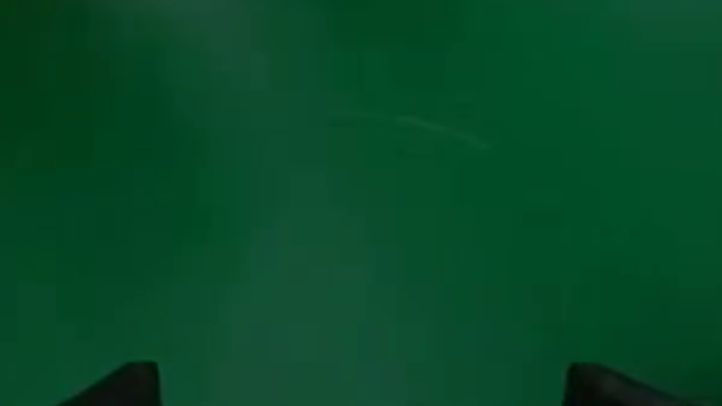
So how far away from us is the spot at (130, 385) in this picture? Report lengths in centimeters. 9.5 cm.
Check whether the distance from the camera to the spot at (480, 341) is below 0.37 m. Yes.
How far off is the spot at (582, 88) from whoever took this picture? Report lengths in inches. 10.5 in.
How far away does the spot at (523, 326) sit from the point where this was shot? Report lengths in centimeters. 22.8 cm.
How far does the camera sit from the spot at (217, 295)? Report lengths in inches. 9.5 in.
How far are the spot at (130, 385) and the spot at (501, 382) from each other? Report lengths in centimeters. 14.5 cm.
